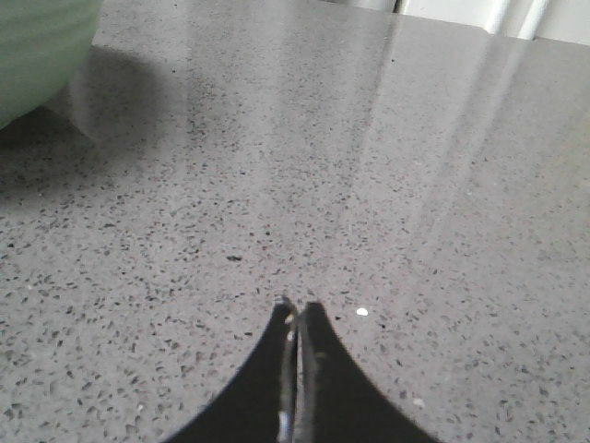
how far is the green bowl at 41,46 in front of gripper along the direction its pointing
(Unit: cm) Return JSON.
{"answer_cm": 9.9}
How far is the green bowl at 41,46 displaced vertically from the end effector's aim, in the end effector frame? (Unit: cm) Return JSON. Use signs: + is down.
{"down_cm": -6.9}
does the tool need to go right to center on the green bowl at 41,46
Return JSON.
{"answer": false}
